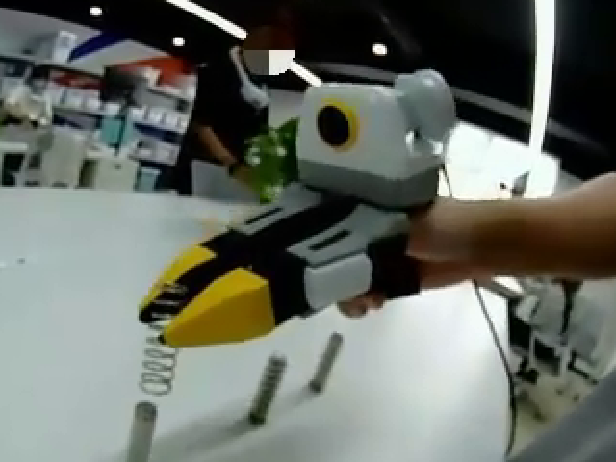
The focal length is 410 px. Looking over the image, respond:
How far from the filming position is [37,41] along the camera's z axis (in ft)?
12.40

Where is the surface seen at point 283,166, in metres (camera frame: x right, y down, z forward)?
(-0.053, -0.152, 0.948)

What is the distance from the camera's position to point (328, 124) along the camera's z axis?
0.22m

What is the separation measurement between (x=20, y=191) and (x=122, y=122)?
127.29 inches

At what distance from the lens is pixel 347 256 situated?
0.19 meters

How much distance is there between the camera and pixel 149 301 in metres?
0.17

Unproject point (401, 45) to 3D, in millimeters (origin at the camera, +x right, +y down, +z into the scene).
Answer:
(1098, -2135, 4215)

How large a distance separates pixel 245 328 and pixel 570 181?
5206 mm

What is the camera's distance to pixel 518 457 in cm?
34.4

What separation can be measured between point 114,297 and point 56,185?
251.4 cm

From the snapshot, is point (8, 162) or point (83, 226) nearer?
point (83, 226)

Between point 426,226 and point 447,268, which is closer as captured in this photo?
point 426,226

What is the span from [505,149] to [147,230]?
4.80 m

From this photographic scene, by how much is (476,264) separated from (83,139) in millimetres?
2847

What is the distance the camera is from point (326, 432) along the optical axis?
0.984ft

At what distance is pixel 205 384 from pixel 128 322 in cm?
12.1

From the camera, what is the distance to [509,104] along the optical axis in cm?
407.7

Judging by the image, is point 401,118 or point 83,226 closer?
point 401,118

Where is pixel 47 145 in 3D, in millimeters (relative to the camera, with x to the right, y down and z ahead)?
(-1706, -689, 2343)

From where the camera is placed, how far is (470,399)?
1.536ft

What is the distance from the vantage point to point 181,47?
5.01 metres

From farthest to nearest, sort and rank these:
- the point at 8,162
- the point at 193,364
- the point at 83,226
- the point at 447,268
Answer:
1. the point at 8,162
2. the point at 83,226
3. the point at 193,364
4. the point at 447,268

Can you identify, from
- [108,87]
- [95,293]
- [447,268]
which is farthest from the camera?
[108,87]
